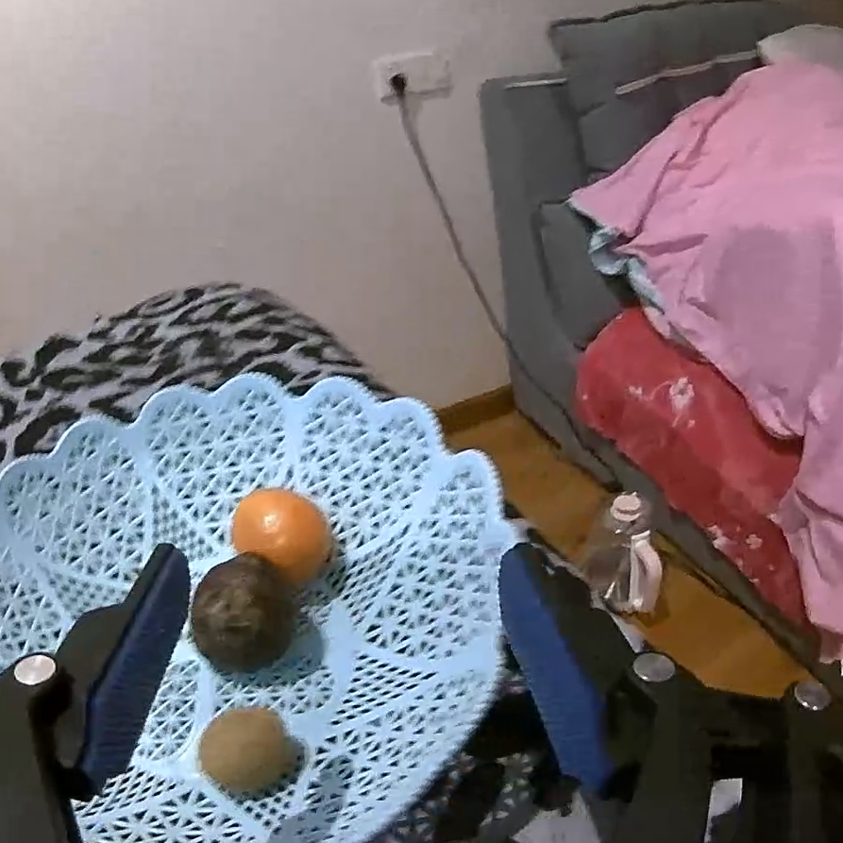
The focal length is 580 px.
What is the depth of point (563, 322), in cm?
123.0
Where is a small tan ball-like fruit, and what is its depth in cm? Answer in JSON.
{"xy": [248, 749], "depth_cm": 14.4}
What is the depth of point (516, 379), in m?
1.472
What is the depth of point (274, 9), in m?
0.985
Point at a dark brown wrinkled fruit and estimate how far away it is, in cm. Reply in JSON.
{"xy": [243, 599], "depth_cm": 18.2}
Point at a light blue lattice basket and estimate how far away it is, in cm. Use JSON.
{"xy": [384, 681], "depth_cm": 17.2}
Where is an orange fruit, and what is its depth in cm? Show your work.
Position in the image: (275, 523)
Opposite edges: (238, 505), (328, 558)
Size in pixels = sqrt((328 - 238)**2 + (558 - 505)**2) = 104 px
Actual size ~ 4.0 cm
Depth = focal length * actual size / size in pixels = 580 * 4.0 / 104 = 22.3 cm
